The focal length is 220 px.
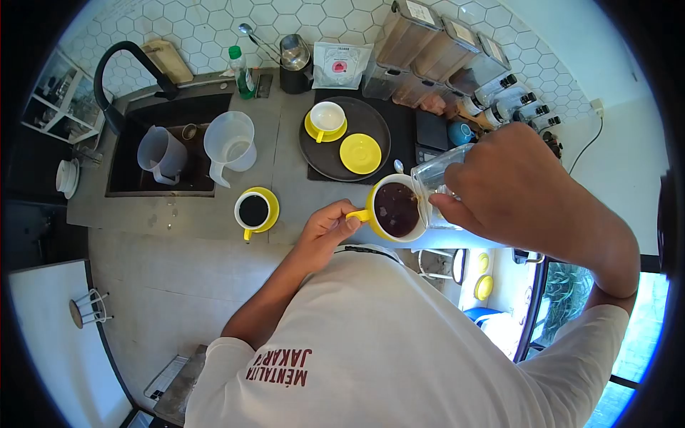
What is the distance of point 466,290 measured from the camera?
1.050 m

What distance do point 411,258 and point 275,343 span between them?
1.493 meters

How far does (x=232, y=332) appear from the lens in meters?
0.319

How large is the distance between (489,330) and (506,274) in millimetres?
373

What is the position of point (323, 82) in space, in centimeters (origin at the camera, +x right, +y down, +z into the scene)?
(-5.0, -43.7, 56.8)

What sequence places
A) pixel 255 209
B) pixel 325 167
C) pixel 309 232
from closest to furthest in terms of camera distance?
pixel 309 232 → pixel 255 209 → pixel 325 167

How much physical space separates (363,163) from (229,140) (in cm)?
38.8

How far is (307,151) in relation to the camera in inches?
23.43

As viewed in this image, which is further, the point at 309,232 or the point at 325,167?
the point at 325,167

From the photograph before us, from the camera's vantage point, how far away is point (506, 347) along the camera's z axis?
0.802 metres

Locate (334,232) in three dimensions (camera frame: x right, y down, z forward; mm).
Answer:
(-8, 10, 290)

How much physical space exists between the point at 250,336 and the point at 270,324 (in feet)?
0.156

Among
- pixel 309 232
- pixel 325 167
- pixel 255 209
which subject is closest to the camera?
pixel 309 232

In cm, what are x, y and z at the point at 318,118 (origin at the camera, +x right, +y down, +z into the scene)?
(-6.2, -29.8, 56.6)

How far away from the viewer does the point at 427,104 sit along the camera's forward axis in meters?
0.653

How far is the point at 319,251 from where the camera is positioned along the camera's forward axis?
11.66 inches

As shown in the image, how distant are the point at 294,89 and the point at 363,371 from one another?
2.329 feet

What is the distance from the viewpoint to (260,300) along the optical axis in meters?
0.324

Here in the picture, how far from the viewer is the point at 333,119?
573mm

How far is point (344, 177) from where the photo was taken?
0.615m

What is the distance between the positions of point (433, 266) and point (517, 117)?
1233 mm
